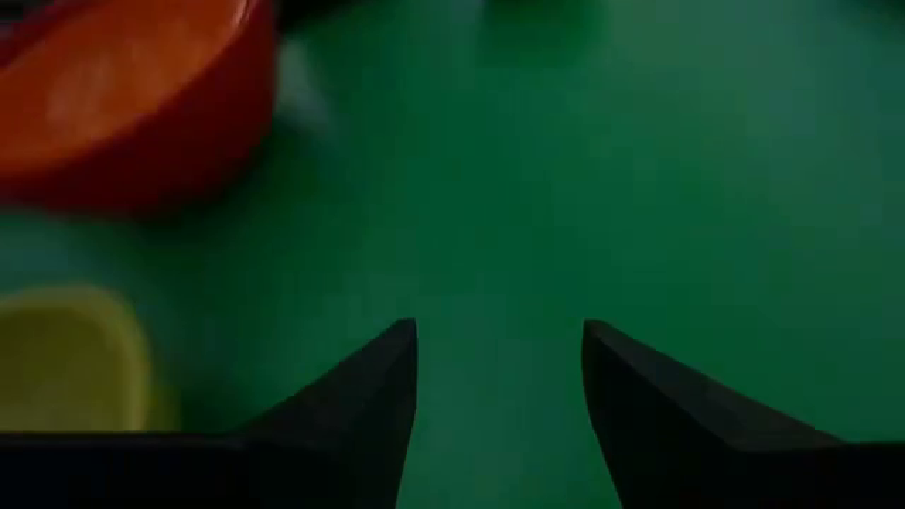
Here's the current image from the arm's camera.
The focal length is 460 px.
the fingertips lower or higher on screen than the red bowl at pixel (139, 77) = lower
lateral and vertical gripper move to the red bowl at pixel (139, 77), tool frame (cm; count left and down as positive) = [+26.2, -6.3]
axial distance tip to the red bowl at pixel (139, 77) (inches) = 11.4
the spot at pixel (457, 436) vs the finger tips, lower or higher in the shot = lower
